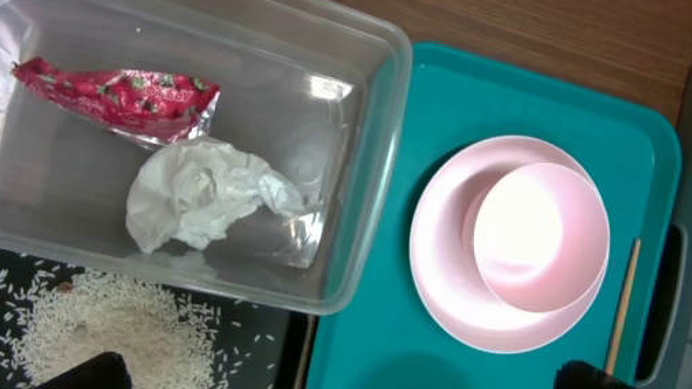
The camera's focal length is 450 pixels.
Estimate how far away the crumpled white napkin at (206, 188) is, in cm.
31.0
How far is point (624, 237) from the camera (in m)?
0.421
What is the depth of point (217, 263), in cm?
34.3
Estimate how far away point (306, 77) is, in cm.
36.5
